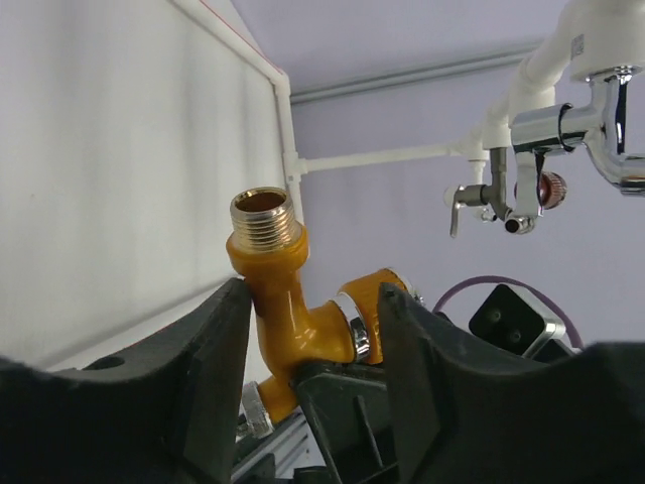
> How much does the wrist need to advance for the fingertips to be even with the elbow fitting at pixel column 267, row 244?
Approx. 0.008 m.
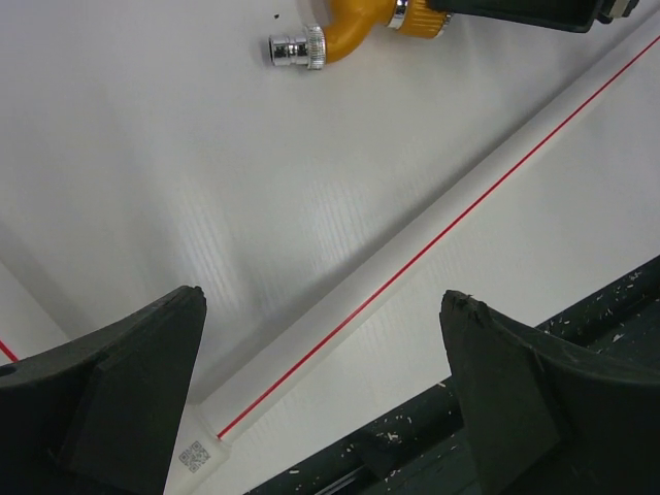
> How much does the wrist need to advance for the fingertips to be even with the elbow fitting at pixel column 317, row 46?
Approx. 0.138 m.
